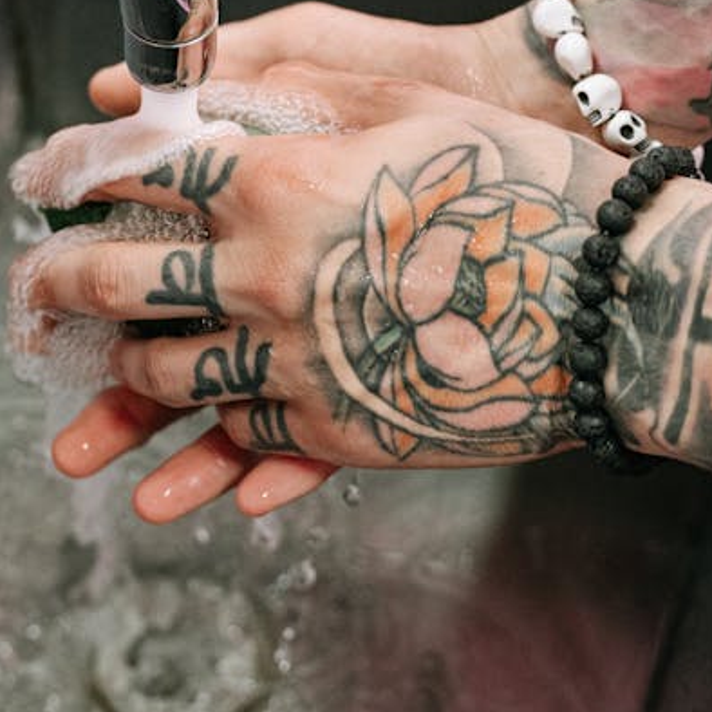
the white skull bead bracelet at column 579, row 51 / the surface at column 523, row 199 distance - 86 mm
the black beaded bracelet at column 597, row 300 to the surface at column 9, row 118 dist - 358 mm
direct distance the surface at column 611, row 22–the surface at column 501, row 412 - 143 mm
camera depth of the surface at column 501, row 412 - 558 mm
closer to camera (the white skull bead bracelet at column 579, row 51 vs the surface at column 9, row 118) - The white skull bead bracelet at column 579, row 51
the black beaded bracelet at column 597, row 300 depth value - 545 mm
